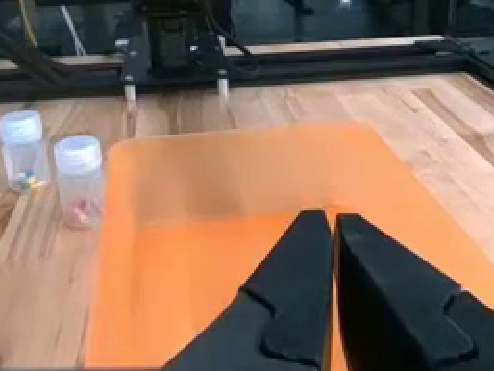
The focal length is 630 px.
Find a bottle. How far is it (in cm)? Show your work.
Pixel: (79, 148)
Edges: (76, 138), (86, 227)
Size in pixels = √((86 − 76)² + (227 − 138)²) = 90 px
Actual size ≈ 6.8 cm
Depth = focal length × actual size / size in pixels = 630 × 6.8 / 90 = 47.6 cm
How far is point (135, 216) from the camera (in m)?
0.454
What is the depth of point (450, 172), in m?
0.538
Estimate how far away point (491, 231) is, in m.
0.448
